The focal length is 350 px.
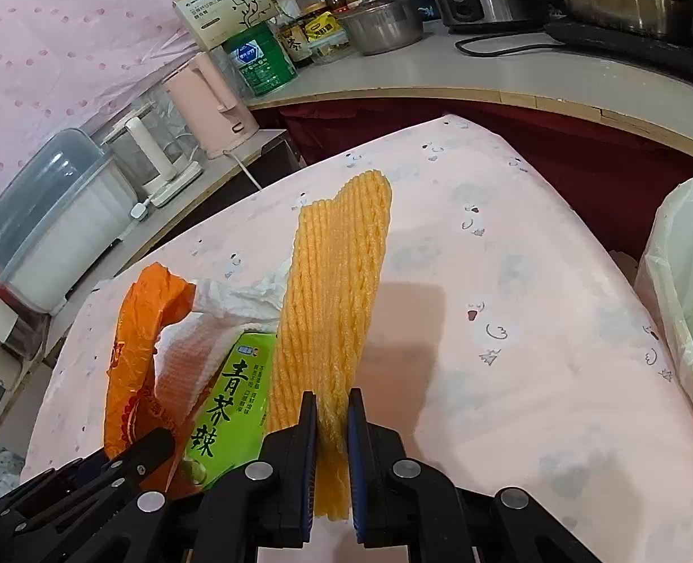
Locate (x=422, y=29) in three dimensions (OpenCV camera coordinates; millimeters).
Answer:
(172, -568, 621)

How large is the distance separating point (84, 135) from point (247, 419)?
2.668 feet

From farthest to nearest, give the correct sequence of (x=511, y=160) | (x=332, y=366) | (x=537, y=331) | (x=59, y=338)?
(x=59, y=338)
(x=511, y=160)
(x=537, y=331)
(x=332, y=366)

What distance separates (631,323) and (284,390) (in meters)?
0.176

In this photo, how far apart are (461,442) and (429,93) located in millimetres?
404

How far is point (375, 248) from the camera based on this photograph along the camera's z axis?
13.3 cm

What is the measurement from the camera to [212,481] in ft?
0.515

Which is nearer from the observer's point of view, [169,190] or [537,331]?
[537,331]

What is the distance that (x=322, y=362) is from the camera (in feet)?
0.410

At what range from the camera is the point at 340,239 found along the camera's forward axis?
14.5 centimetres

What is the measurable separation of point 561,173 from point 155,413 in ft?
1.747

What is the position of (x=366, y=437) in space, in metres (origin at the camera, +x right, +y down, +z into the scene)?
(0.006, 0.042, 0.088)

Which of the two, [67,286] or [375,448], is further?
[67,286]

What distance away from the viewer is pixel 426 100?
0.418m

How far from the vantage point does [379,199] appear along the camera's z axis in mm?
140

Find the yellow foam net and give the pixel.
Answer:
(330,299)

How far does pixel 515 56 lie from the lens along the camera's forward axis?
0.385 m

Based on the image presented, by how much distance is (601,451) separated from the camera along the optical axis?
0.109m
